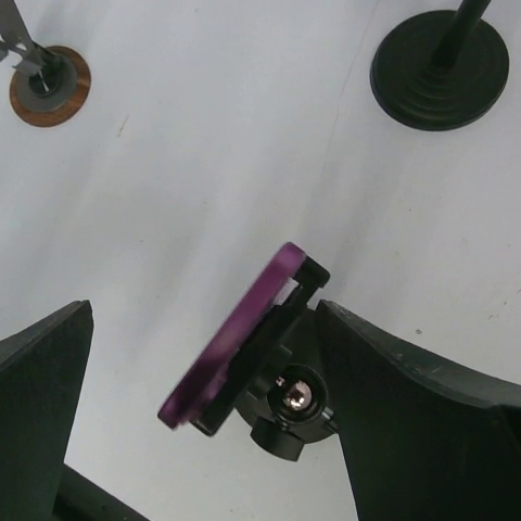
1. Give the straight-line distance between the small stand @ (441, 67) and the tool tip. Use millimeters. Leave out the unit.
355
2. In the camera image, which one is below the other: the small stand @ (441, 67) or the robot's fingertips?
the robot's fingertips
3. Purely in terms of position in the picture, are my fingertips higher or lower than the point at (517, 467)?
higher
